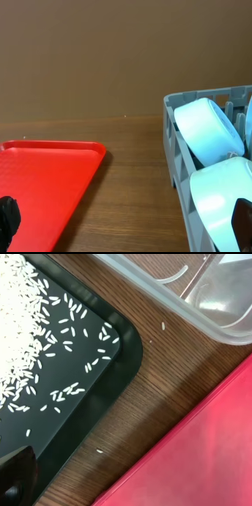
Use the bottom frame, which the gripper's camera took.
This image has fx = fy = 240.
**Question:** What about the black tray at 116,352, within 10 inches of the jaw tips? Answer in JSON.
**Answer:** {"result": true}

